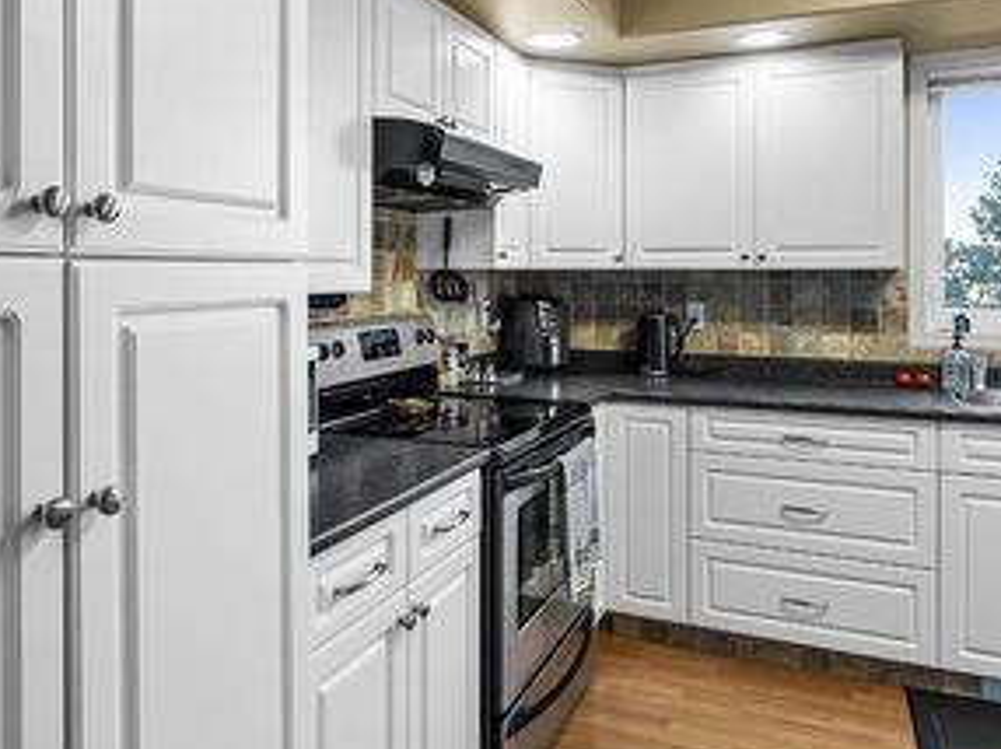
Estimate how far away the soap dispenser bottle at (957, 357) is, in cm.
295.4
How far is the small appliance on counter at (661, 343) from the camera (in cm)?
339.6
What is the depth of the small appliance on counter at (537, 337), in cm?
340.2
